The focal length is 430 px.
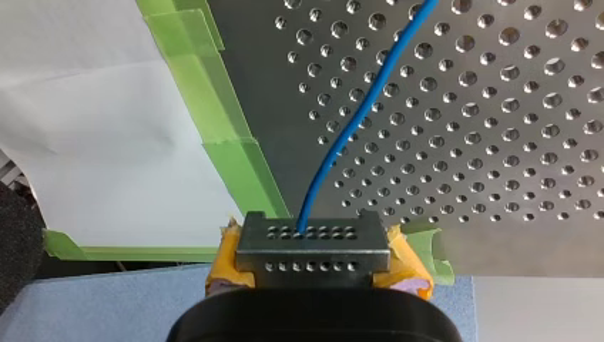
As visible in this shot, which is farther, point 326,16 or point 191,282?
point 191,282

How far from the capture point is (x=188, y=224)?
40.2 cm

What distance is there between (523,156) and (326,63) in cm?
12.9

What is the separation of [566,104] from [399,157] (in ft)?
0.315

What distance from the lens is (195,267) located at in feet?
1.492

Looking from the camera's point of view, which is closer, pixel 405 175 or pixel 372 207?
pixel 405 175

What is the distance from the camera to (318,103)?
0.266 metres

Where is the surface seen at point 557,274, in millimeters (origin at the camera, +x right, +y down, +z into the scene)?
(190, 68, 323)

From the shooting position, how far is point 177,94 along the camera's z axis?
0.290 metres

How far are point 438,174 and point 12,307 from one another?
50.9 cm

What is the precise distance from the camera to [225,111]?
0.290 meters

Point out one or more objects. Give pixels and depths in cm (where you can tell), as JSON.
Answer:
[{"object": "perforated counter", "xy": [499, 143], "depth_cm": 25.4}, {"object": "blue cable", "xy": [356, 121]}]

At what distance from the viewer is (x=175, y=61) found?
27.1 centimetres

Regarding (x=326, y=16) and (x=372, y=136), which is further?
(x=372, y=136)

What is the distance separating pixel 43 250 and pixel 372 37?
443mm

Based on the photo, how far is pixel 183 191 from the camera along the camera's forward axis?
0.367m

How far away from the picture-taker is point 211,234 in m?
0.404

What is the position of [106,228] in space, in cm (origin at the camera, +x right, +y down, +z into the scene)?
(-20.8, 4.8, 45.3)
